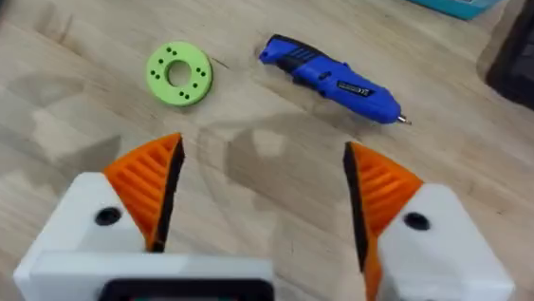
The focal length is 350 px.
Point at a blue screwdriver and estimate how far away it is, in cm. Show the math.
Pixel: (330, 79)
Endpoints: (266, 45), (401, 112)
Span in pixels = √((401 − 266)² + (112 − 45)²) = 151 px
Real span ≈ 20.0 cm
Distance from the camera = focal length × real span ÷ span in pixels = 350 × 20.0 ÷ 151 = 46.4 cm
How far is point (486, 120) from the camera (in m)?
0.502
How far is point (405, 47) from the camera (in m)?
0.501
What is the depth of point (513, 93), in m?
0.484
